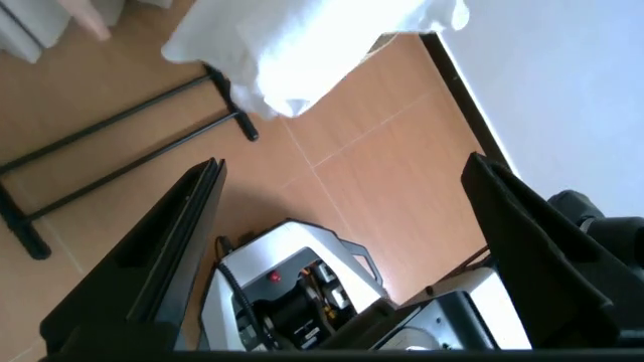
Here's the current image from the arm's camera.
Operator: Where along the depth axis is point (473, 225), counting from the camera? No need to be exact.
Robot: In this image, the depth of point (473, 225) is roughly 61 inches.
Operator: Tell me which of point (480, 129) and point (98, 225) sits nearer to the lens.
Robot: Of point (480, 129) and point (98, 225), nearest the camera position is point (98, 225).
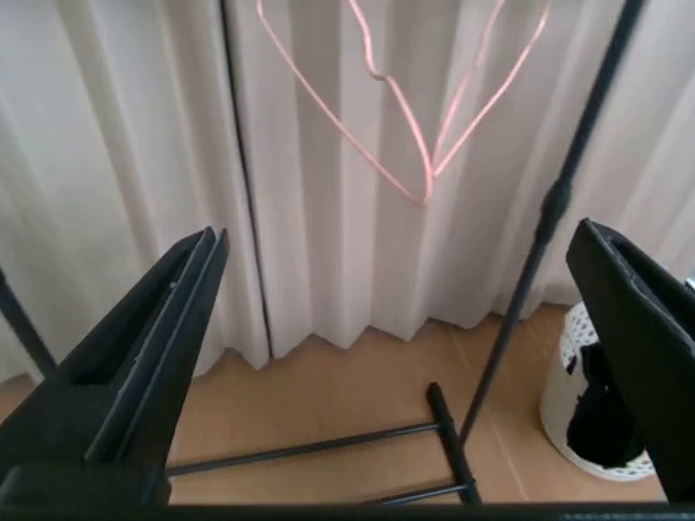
Operator: Where along the depth axis is point (12, 39), counting from the camera? No need to be exact.
Robot: In this image, the depth of point (12, 39) is roughly 30 inches.
Operator: Tell me which of point (579, 346) and point (453, 291) sits nearer to the lens.
Robot: Of point (579, 346) and point (453, 291), nearest the camera position is point (579, 346).
